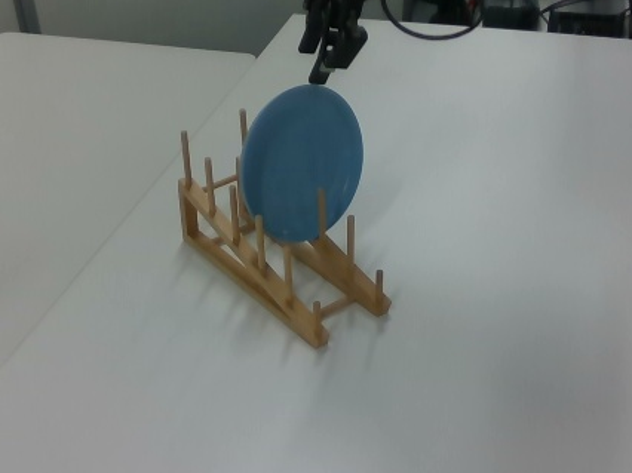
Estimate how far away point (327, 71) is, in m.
1.057
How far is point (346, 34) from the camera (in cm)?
98.3
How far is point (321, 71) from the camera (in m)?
1.055
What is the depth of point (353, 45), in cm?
99.6
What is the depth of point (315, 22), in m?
1.082
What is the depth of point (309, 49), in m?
1.112
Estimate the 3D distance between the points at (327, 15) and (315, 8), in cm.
4.1
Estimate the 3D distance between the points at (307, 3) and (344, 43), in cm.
11.7
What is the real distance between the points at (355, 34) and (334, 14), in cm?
4.5
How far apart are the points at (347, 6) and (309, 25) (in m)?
0.101
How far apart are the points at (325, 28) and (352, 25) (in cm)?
4.1
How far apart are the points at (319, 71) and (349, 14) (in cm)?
8.5
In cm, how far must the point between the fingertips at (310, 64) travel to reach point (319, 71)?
4.4
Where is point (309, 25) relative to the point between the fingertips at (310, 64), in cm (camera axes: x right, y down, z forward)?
-0.3, -4.3, -1.4
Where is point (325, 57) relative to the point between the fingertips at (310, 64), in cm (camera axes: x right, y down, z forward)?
1.2, 0.4, -5.9
